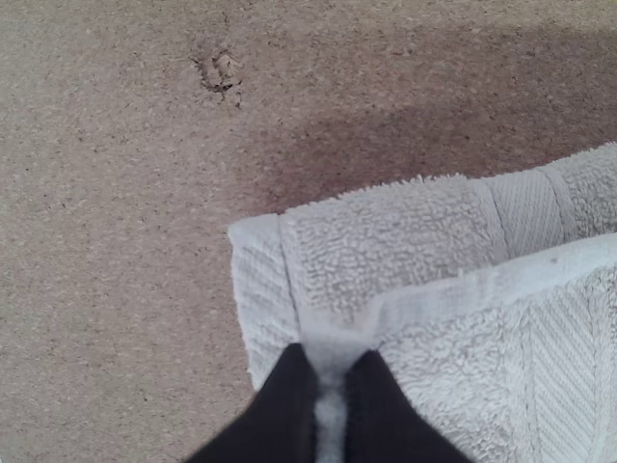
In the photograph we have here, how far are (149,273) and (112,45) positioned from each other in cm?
7.3

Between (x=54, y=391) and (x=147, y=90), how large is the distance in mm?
109

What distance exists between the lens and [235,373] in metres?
0.155

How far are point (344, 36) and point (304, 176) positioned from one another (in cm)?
4.2

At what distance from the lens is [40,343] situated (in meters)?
0.156

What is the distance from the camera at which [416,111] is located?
0.145 m

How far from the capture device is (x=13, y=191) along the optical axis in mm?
150

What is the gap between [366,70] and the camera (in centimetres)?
14.3

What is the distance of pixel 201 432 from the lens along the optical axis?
159mm

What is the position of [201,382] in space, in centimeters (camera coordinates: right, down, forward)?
(-4.1, 4.4, 15.6)

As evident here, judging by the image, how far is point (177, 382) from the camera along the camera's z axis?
15.6 cm

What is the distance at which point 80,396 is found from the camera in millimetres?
158

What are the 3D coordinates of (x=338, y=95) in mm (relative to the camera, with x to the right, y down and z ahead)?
(2, -41, 144)

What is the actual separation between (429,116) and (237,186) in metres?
0.058

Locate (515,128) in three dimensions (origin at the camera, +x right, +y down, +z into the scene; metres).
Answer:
(0.053, -0.033, 0.144)

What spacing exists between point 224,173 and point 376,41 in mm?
57

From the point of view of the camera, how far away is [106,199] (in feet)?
0.489

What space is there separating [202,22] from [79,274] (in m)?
0.087
